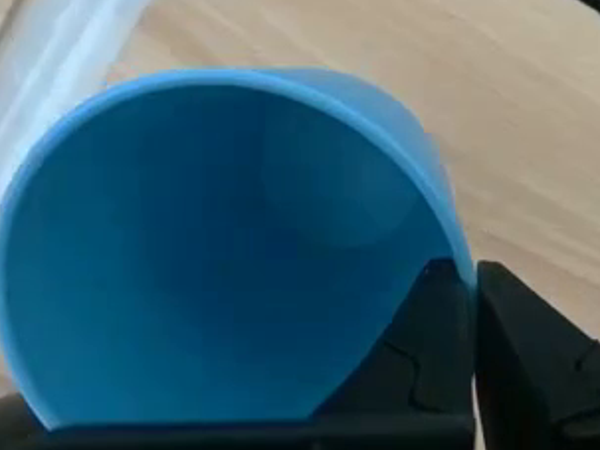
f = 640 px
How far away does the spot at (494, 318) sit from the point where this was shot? Close to 8.3 cm.
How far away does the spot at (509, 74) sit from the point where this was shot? Close to 23.6 cm.
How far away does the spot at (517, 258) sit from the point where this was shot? Close to 24.2 cm.
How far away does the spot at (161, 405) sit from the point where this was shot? Close to 12.8 cm.
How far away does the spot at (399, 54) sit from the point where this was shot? Close to 24.7 cm.
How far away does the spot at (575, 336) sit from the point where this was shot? Close to 7.4 cm.
